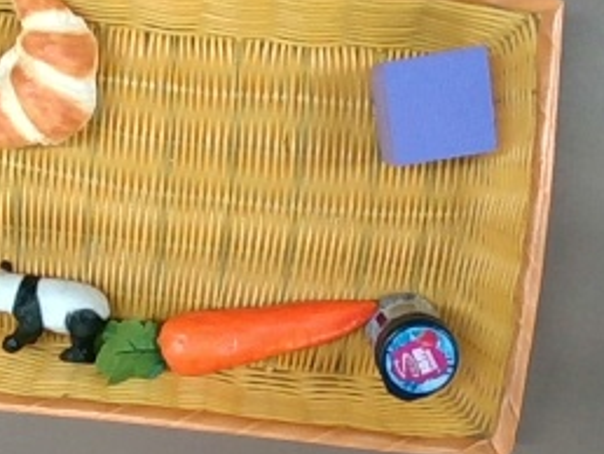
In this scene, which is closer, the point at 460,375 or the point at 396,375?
the point at 396,375

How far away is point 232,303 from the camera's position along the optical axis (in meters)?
0.610

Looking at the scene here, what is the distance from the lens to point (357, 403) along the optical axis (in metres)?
0.591

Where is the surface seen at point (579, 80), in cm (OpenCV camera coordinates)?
(17.8, -9.3, 60.7)

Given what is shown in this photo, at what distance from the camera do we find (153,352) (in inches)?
22.89

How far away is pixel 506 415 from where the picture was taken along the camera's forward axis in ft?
1.842

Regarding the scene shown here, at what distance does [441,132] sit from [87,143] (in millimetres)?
229

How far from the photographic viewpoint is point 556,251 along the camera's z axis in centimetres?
61.9

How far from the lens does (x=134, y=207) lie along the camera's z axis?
0.601 metres

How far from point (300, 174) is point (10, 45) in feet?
0.677

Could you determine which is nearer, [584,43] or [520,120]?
[520,120]

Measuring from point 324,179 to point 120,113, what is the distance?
0.459ft

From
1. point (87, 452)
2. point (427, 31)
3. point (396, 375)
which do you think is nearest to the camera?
point (396, 375)

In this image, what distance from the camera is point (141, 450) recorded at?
2.045ft

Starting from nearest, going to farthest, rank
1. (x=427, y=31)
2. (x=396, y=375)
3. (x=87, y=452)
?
(x=396, y=375)
(x=427, y=31)
(x=87, y=452)

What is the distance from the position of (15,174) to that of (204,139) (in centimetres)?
12.8

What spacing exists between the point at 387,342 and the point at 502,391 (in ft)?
0.280

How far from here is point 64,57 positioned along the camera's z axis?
1.791 feet

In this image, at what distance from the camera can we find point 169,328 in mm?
584

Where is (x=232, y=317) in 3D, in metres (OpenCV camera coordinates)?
(-0.046, 0.060, 0.591)

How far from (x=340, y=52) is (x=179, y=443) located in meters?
0.286

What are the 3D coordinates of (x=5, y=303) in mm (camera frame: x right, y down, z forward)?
(-192, 49, 576)
